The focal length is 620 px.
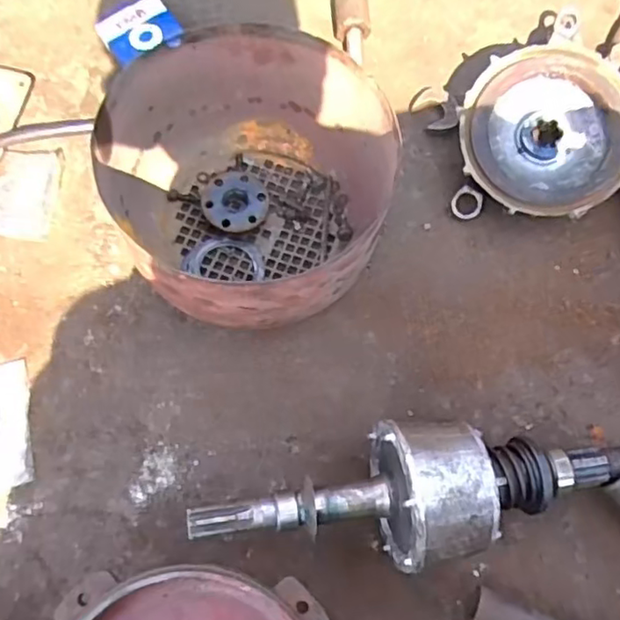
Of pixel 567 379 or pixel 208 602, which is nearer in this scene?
pixel 208 602

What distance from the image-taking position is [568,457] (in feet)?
1.417

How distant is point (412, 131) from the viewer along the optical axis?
0.567 metres

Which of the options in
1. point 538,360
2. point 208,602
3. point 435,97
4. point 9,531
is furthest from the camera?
point 435,97

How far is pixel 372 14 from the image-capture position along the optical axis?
0.604m

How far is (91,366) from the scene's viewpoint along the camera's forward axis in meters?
0.497

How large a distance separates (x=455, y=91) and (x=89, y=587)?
50.3 centimetres

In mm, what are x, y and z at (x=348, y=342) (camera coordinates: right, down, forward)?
(31, 26, 509)

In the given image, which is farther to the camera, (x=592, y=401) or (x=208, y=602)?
(x=592, y=401)

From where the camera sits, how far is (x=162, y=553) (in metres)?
0.453

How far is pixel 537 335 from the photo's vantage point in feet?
1.687

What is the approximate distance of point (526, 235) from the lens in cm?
54.4

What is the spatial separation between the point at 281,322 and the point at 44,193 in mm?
252

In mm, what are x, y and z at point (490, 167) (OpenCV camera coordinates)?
(153, -121, 524)

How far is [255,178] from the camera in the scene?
0.547 m

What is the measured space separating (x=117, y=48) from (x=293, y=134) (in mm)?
179

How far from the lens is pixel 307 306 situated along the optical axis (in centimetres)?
44.9

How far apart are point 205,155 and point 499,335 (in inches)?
11.77

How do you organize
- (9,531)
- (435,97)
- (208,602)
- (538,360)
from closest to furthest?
(208,602) < (9,531) < (538,360) < (435,97)

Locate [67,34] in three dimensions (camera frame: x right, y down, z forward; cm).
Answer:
(-23.3, -26.4, 59.1)

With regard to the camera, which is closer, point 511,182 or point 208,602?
point 208,602

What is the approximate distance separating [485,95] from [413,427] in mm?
298
